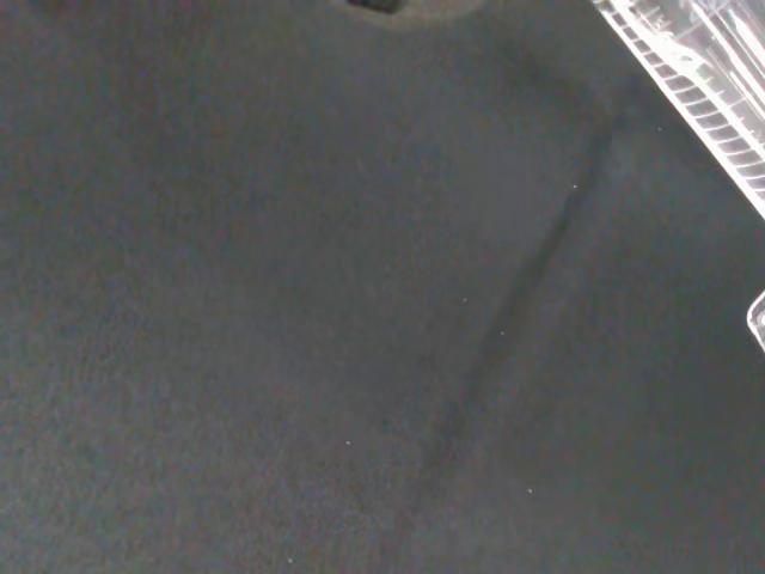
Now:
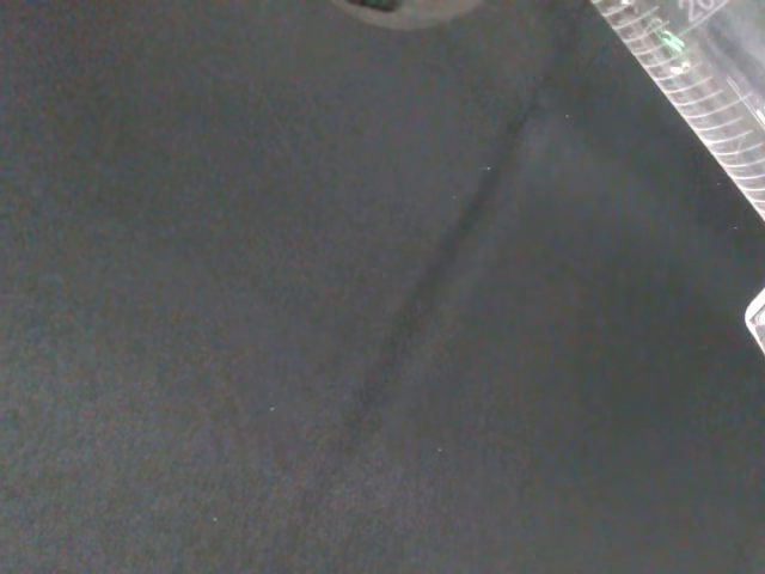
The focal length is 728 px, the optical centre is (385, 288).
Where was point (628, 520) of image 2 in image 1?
out of view
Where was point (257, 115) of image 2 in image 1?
[331, 138]
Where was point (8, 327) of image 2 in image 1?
[85, 356]
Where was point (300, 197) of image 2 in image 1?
[376, 221]
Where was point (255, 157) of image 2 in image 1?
[329, 180]
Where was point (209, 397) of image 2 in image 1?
[284, 430]
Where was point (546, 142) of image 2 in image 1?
[637, 158]
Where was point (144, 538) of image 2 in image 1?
out of view
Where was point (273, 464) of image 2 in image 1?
[350, 503]
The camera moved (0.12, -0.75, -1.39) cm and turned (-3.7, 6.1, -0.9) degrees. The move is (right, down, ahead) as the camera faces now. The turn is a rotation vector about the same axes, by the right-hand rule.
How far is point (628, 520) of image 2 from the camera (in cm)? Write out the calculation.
Same point in image 1: out of view, so can't triangulate
Estimated depth ~ 34.2 cm
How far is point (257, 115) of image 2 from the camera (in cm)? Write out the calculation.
Same point in image 1: (331, 138)
Lens distortion: small
Without the rotation = (331, 138) rotated by (3.7, -6.1, 0.9) degrees = (253, 84)
Disparity in y = 84 - 115 = -31 px
Pixels from centre = 84 - 288 = -204 px
Depth = (focal length * move down - pixels from centre * move ahead) / disparity = (728 * (-0.75) - (-204) * (-1.39)) / (-31) = (-546 - 283.56) / (-31) = -829.56 / (-31) = 26.8 cm
